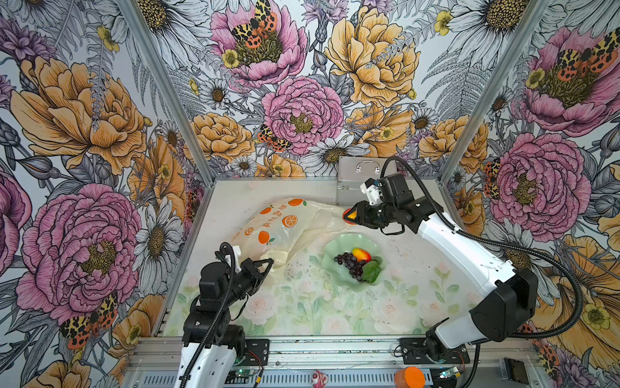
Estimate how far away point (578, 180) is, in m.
0.64
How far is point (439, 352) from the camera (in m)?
0.67
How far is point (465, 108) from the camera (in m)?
1.00
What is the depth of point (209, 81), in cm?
92.0
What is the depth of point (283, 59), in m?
0.87
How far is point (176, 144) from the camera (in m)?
1.00
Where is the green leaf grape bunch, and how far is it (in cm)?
(366, 271), 84.8 cm
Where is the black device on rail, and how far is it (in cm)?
(511, 370), 70.5 cm
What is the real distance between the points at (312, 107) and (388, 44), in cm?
34.4
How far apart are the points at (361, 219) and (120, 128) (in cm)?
74.3
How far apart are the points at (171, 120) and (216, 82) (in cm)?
23.6
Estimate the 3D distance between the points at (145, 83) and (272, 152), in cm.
52.7
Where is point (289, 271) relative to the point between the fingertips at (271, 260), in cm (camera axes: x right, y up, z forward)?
3.5, -8.4, 17.9
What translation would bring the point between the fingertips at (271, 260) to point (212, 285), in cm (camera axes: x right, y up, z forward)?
-8.9, -0.5, -21.2
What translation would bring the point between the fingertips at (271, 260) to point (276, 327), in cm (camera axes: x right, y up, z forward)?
0.7, -23.0, 5.2
